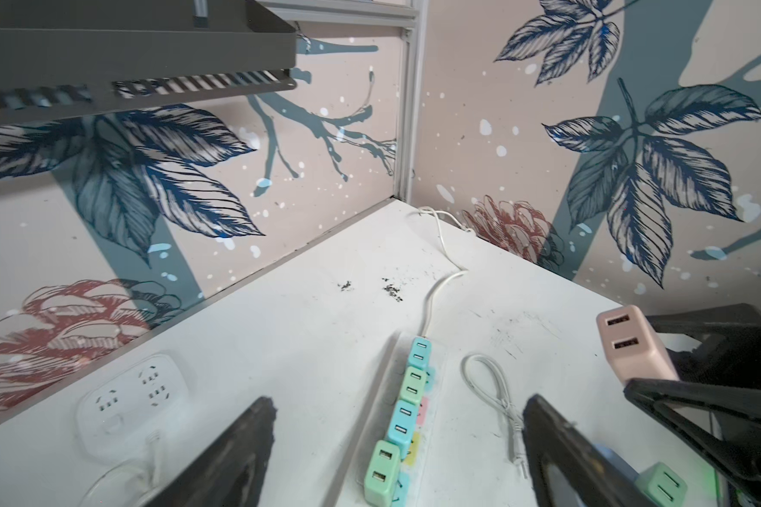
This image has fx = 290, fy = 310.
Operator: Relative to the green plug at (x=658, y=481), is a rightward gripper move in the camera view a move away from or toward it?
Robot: Toward
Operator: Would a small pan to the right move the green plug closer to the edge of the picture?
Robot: No
